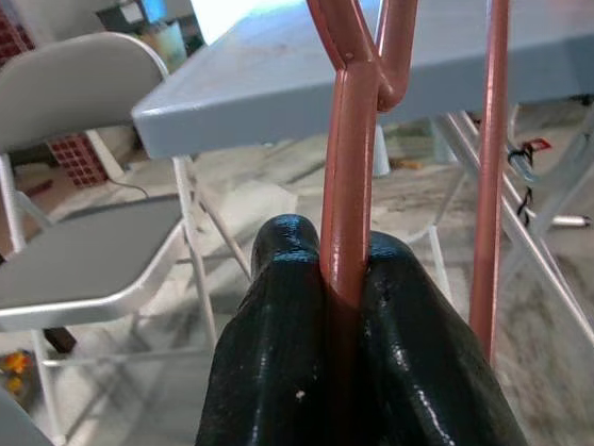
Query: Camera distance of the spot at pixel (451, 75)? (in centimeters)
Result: About 28.3 centimeters.
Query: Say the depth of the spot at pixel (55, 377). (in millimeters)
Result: About 1137 millimeters.
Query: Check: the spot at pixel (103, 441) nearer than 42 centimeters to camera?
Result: no
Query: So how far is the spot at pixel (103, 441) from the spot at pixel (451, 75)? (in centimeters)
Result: I get 102.8 centimeters.
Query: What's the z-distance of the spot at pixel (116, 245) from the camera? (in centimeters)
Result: The camera is 82.8 centimeters from the spot at pixel (116, 245).
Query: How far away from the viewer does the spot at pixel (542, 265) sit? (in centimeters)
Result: Estimated at 61.6 centimeters.
